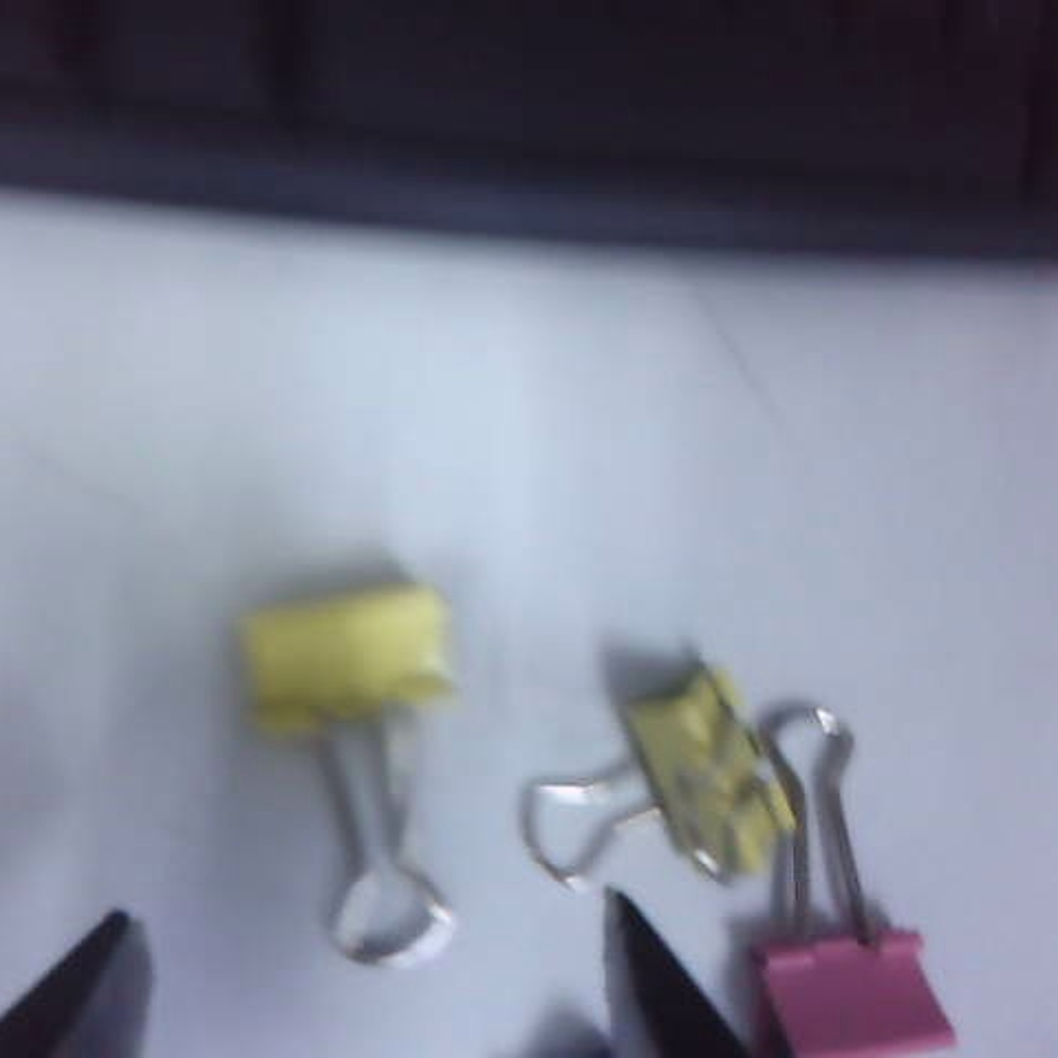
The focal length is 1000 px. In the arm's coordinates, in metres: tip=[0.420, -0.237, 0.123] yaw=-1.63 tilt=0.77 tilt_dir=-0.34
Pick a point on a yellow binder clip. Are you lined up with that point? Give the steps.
Yellow binder clip: pixel (347, 662)
Where the gripper would land if it went straight down: (324, 887)
Offset right in the image ≈ 0.000 m
Offset up in the image ≈ 0.028 m
Image right, in the arm's axes = (cos(yaw), sin(yaw)) = (cos(-1.63), sin(-1.63)) = (-0.059, -0.998)
Image up, in the arm's axes = (-sin(yaw), cos(yaw)) = (0.998, -0.059)
Move = offset right × image right + offset up × image up = 0.000 × (-0.059, -0.998) + 0.028 × (0.998, -0.059) = (0.028, -0.002) m
New position = tip + move = (0.420, -0.237) + (0.028, -0.002) = (0.448, -0.239) m
Distance to move = √(0.028² + (-0.002)²) = 0.028 m
Lined up (within 0.02 m)? 0.028 ≥ 0.02, so no
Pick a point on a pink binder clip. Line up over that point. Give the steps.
Pink binder clip: pixel (851, 997)
Where the gripper would land if it went straight down: (324, 887)
Offset right in the image ≈ 0.073 m
Offset up in the image ≈ -0.014 m
Image right, in the arm's axes = (cos(yaw), sin(yaw)) = (cos(-1.63), sin(-1.63)) = (-0.059, -0.998)
Image up, in the arm's axes = (-sin(yaw), cos(yaw)) = (0.998, -0.059)
Move = offset right × image right + offset up × image up = 0.073 × (-0.059, -0.998) + (-0.014) × (0.998, -0.059) = (-0.018, -0.072) m
New position = tip + move = (0.420, -0.237) + (-0.018, -0.072) = (0.402, -0.309) m
Distance to move = √((-0.018)² + (-0.072)²) = 0.074 m
Lined up before moving (within 0.02 m)? 0.074 ≥ 0.02, so no
